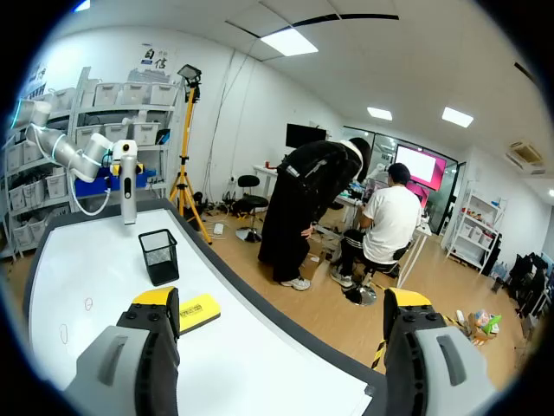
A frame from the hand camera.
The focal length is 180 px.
Q1. Who's farther from the camera here, the spot at pixel (349, 220) or the spot at pixel (267, 57)?
A1. the spot at pixel (267, 57)

Q2. What's the 3D distance the spot at pixel (219, 173) to the spot at pixel (167, 292)? (in m)
A2. approximately 2.94 m

Q3. Estimate the distance that separates the spot at pixel (349, 220) and the spot at pixel (267, 57). (in m)
A3. approximately 3.05 m

Q4. Give me the range from the camera to the spot at pixel (215, 338). (in m)
A4. approximately 0.25 m

Q5. How far off is the spot at pixel (293, 295) from whoever took this picture? (in m)
A5. approximately 1.43 m

